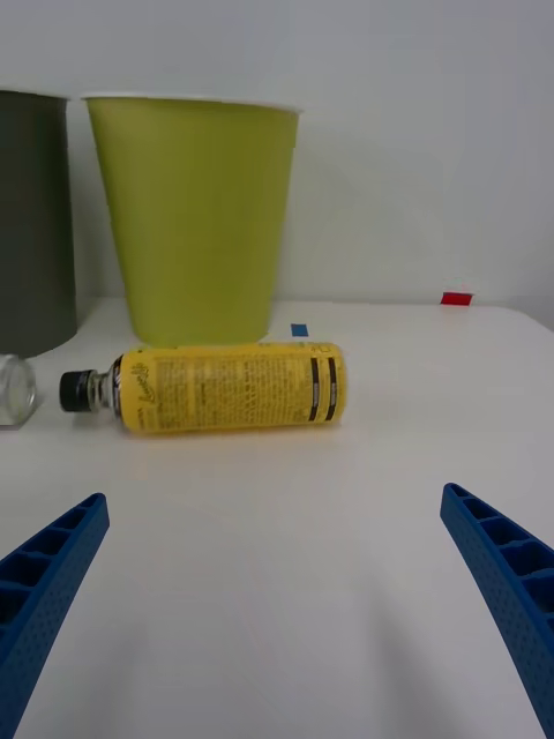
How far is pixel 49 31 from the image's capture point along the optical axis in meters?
0.44

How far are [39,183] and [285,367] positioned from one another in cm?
26.9

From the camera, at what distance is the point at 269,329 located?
532 millimetres

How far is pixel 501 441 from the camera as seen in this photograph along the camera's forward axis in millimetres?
359

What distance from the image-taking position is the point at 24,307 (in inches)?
16.30

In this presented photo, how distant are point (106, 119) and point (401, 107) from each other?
328 millimetres

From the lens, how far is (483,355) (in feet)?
1.65

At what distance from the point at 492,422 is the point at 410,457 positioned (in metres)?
0.10

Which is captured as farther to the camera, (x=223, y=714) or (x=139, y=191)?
(x=139, y=191)

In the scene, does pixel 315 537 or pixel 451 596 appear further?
pixel 315 537

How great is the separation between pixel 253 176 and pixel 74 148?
0.24m

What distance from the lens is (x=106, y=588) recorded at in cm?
22.8

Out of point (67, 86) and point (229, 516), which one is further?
point (67, 86)

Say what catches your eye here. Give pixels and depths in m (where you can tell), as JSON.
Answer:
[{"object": "yellow black-capped bottle", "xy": [219, 388], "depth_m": 0.316}, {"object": "clear jar", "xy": [15, 390]}, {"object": "light green bin", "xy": [194, 217], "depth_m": 0.395}, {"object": "gray bin", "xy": [34, 219], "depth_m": 0.390}]

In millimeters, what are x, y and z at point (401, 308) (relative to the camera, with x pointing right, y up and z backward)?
(173, 85, -622)

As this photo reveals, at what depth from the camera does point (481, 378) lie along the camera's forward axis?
0.45 m

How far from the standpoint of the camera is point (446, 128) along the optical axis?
0.53 m

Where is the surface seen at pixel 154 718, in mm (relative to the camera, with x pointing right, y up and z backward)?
(-49, -140, -179)
